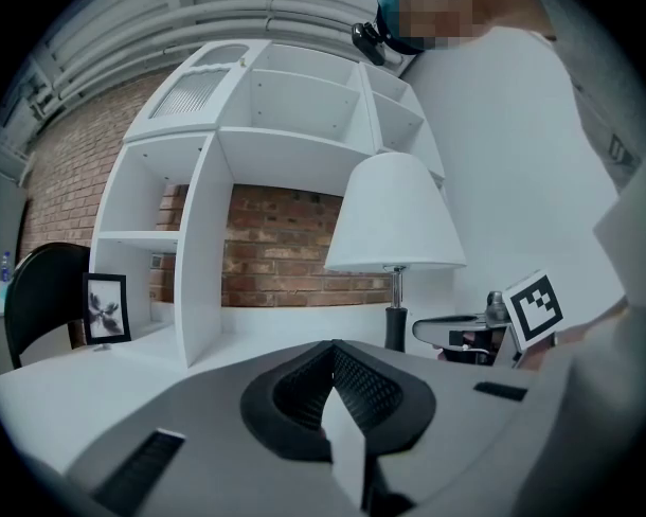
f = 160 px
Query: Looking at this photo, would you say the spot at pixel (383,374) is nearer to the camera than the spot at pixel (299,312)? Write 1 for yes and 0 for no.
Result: 1
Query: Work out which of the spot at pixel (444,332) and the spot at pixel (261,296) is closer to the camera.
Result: the spot at pixel (444,332)
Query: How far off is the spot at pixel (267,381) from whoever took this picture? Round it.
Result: 0.06 metres
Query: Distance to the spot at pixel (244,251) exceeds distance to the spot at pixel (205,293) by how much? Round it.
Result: 0.21 metres
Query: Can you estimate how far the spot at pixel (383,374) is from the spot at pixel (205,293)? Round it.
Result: 0.41 metres
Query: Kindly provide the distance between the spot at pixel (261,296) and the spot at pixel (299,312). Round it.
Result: 0.15 metres
